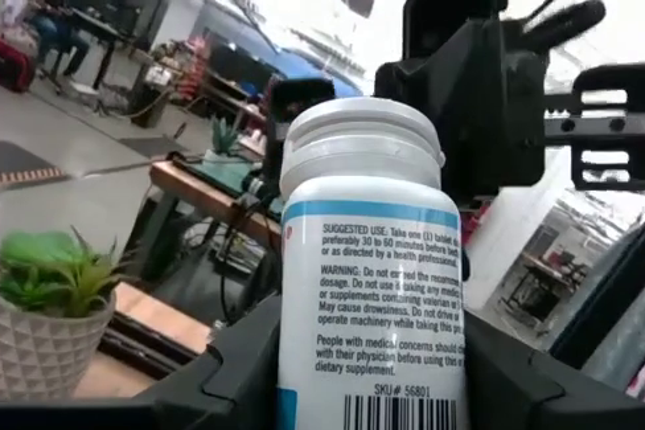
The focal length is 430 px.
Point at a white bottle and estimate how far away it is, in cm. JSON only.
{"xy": [372, 410], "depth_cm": 7.1}
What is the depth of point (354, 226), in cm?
8.0
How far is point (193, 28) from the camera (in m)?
5.03
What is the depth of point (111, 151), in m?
4.11
